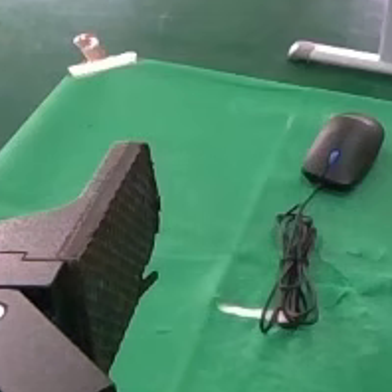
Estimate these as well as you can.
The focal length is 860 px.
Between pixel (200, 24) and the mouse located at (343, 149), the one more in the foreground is the mouse located at (343, 149).
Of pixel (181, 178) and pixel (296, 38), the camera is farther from pixel (296, 38).
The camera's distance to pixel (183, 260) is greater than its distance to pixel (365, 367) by 100 millimeters.
